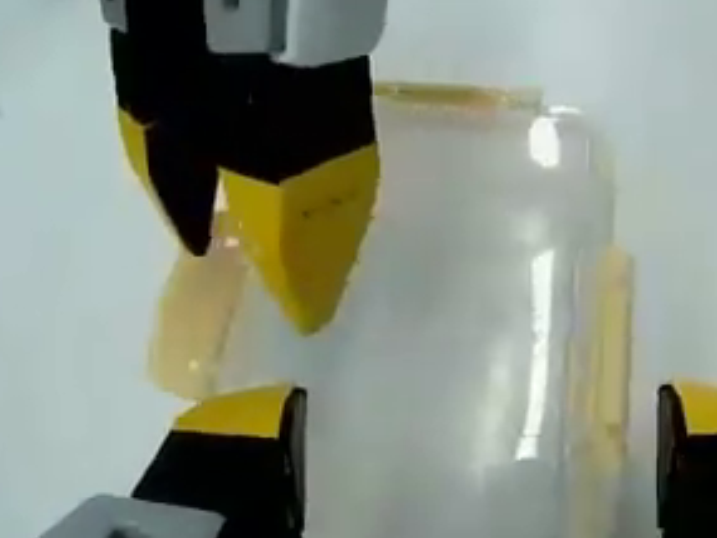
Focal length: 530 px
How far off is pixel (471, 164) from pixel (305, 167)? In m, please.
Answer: Straight line: 0.163 metres.
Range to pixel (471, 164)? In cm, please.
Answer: I'd say 24.4 centimetres.
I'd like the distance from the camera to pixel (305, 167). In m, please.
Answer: I'd say 0.097 metres.
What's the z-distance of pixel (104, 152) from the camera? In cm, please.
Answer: That's 33.1 centimetres.
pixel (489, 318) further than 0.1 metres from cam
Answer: yes
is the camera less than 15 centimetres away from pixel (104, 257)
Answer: no
